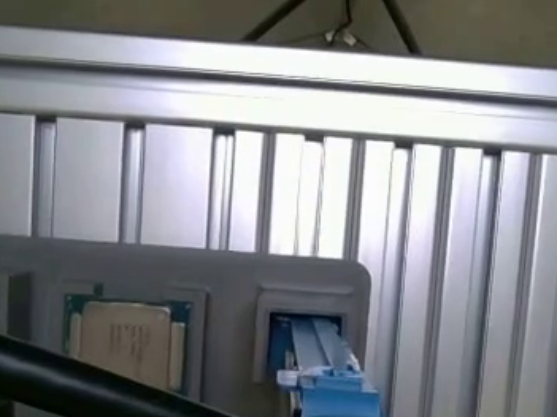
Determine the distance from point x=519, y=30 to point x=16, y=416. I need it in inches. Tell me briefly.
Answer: ~43.8 inches
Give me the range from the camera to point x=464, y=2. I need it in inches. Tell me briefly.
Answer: Roughly 45.3 inches.
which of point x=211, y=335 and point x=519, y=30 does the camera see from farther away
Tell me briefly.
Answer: That's point x=519, y=30.
